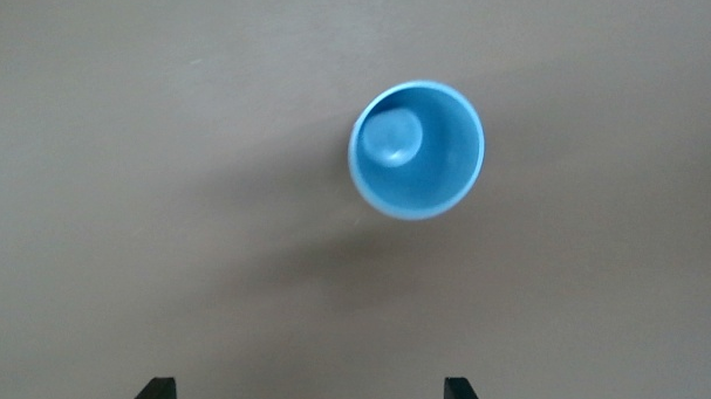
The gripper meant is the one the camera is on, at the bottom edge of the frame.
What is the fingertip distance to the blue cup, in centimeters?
25.1
